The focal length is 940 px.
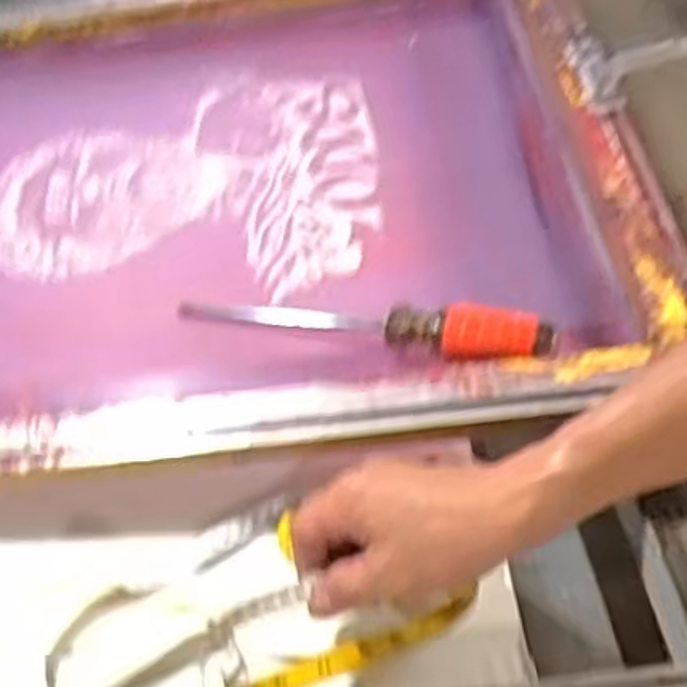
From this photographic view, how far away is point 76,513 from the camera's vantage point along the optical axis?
0.565 m

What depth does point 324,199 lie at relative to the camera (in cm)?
70.5

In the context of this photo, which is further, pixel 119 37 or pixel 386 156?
pixel 119 37

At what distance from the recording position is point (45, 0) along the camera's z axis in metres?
0.857

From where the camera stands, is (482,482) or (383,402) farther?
(383,402)

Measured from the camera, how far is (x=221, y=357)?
2.061 feet

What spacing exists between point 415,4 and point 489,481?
0.529 meters

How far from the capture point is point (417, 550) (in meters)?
0.452

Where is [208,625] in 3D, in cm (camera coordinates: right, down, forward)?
(-7.7, 16.1, 53.1)

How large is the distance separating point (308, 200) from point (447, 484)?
1.006 ft

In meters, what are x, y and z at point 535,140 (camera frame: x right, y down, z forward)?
(0.145, -0.154, 0.720)

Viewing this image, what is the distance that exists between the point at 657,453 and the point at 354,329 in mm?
235

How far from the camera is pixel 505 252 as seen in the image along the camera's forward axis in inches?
26.21

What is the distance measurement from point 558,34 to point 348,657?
51.8 cm

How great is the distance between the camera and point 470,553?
452 millimetres

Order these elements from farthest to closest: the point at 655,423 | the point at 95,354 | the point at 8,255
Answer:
the point at 8,255, the point at 95,354, the point at 655,423

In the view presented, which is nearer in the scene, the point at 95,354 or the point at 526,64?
the point at 95,354

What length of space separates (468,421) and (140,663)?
23.4cm

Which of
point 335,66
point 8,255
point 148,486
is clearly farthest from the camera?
point 335,66

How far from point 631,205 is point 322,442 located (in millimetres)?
270

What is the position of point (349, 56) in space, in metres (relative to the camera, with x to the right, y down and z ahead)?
(0.005, -0.244, 0.801)

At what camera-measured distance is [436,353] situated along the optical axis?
0.596m

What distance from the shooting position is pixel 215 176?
734 millimetres
